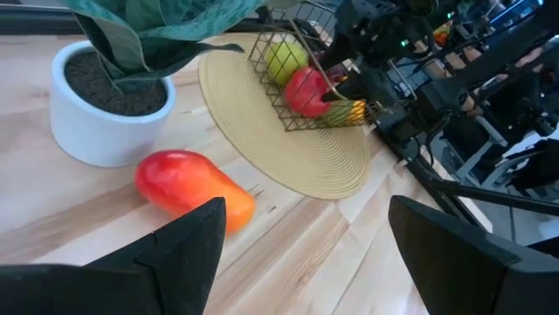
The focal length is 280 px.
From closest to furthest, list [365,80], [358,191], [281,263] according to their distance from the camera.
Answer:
[281,263]
[365,80]
[358,191]

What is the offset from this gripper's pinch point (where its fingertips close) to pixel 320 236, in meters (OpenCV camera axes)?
(0.043, 0.085, 0.278)

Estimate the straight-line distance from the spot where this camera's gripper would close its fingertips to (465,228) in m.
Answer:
0.052

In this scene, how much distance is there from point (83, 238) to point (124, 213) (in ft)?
0.122

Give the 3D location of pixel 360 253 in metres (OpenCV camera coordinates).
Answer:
(0.115, 0.136, 0.413)

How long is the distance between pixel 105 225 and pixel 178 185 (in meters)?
0.073

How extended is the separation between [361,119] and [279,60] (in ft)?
0.777

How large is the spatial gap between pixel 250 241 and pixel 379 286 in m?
0.210

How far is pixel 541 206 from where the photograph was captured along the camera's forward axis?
0.540 m

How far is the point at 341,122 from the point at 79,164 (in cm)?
44.5

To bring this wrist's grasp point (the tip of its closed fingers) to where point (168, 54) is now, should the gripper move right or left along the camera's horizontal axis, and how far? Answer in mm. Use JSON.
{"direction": "left", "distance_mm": 92}

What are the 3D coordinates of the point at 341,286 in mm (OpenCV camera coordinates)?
(77, 161, 360)

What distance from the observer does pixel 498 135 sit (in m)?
2.112

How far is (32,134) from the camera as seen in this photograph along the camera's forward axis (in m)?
0.253

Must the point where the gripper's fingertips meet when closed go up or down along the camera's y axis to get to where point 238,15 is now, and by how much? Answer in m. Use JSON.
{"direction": "up", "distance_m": 0.106}

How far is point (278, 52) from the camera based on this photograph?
481 mm

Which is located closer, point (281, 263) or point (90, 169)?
point (90, 169)

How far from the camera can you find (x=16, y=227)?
0.698 ft

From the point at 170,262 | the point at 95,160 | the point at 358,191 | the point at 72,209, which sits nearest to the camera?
the point at 170,262

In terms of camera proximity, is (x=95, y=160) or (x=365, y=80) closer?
(x=95, y=160)

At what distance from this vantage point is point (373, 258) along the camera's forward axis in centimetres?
42.4

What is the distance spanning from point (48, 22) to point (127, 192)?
21.7 cm

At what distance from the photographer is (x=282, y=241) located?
346 millimetres

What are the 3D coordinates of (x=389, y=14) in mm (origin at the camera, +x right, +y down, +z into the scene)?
(142, -193, 371)

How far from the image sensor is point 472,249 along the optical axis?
0.213 feet

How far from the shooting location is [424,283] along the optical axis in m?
0.084
